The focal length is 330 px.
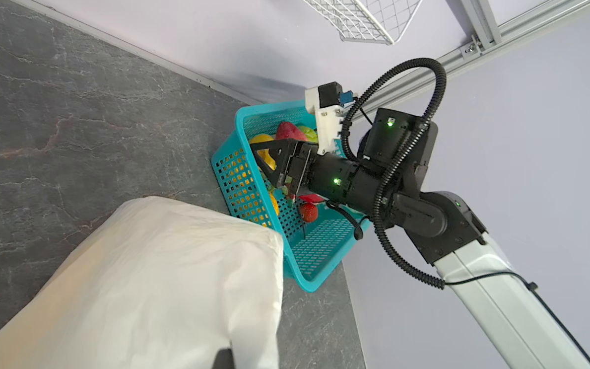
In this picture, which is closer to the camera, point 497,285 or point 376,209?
point 497,285

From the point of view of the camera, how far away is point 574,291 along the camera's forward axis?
67.7 cm

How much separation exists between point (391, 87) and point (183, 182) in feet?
1.88

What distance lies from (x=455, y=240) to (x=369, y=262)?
467mm

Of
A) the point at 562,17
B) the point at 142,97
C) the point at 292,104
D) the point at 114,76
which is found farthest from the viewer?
the point at 562,17

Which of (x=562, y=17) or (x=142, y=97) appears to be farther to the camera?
(x=562, y=17)

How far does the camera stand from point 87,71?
395 millimetres

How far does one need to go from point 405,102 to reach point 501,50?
190 mm

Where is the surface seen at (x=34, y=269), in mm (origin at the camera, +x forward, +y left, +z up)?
(286, 254, -79)

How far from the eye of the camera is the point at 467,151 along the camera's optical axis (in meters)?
0.78

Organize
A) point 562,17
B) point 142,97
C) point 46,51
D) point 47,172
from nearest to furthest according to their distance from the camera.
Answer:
point 47,172 < point 46,51 < point 142,97 < point 562,17

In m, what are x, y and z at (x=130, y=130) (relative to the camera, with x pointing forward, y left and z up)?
(0.425, 0.227, 0.070)

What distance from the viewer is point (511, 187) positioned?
736 millimetres

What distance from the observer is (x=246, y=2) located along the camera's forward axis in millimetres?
497

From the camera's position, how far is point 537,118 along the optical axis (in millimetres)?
728

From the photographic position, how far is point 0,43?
0.31 metres

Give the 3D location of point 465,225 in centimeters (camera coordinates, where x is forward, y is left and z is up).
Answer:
(38.7, -16.8, -3.9)

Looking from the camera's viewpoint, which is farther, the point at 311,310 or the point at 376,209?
the point at 311,310

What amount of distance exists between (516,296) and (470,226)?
71 millimetres

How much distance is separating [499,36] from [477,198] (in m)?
0.29

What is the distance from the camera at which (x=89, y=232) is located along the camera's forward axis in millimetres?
340

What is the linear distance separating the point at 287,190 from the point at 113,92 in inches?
10.69

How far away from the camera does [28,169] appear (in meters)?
0.30
